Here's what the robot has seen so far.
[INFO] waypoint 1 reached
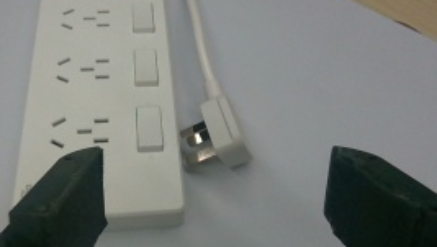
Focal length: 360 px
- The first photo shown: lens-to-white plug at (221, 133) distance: 19.1cm
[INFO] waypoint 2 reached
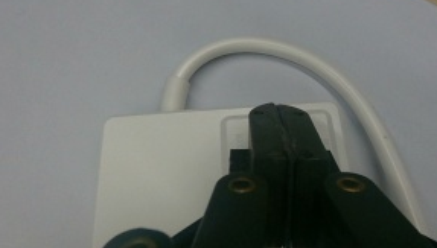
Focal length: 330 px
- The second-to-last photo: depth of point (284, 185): 21.6cm
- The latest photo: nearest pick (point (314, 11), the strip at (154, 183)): The strip at (154, 183)
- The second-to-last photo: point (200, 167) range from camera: 21.4cm
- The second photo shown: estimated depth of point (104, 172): 11.3cm
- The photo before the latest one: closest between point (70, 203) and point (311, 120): Point (70, 203)
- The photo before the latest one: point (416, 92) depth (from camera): 27.3cm
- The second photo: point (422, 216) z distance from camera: 11.3cm
